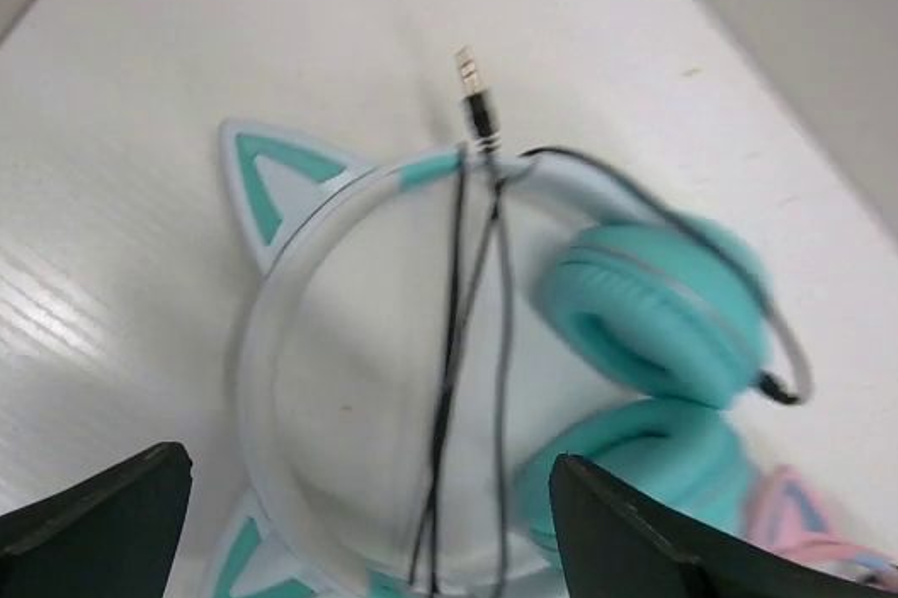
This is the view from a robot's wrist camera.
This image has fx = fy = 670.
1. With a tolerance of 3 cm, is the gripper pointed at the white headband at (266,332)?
no
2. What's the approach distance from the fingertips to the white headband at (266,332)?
approx. 10 cm
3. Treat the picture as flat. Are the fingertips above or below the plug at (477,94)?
below
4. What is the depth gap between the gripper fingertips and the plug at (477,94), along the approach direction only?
approx. 18 cm
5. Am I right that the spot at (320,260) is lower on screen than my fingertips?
no
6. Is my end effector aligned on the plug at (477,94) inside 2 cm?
no
